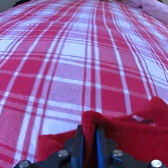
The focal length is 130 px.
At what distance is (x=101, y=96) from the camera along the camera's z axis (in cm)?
16.7

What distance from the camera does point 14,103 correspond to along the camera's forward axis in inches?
5.66

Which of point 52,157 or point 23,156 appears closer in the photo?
point 52,157

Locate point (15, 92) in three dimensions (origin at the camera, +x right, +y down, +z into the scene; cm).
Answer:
(-9.5, 1.0, 15.6)

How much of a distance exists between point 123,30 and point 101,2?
2.062 feet

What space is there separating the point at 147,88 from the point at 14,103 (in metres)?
0.204

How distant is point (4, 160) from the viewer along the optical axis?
93 mm

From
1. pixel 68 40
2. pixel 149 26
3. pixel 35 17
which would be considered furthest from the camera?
pixel 149 26

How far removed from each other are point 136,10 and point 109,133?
1103 millimetres

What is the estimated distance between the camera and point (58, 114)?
0.142 m

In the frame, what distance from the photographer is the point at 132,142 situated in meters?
0.116

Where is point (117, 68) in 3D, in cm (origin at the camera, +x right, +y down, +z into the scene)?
(5.8, -2.8, 21.6)

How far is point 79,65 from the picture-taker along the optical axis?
208mm

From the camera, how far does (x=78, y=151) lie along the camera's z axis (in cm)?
7.7

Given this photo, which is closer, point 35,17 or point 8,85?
point 8,85

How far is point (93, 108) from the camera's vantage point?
0.496ft

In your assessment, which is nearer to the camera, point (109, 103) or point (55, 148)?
point (55, 148)

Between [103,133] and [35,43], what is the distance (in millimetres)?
238

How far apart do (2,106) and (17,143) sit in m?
0.057

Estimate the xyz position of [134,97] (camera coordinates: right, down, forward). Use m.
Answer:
(0.074, 0.019, 0.174)

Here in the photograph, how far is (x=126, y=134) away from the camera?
0.397 feet

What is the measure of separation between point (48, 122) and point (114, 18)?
1.745 ft

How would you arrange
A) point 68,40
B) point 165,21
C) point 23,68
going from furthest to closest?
1. point 165,21
2. point 68,40
3. point 23,68
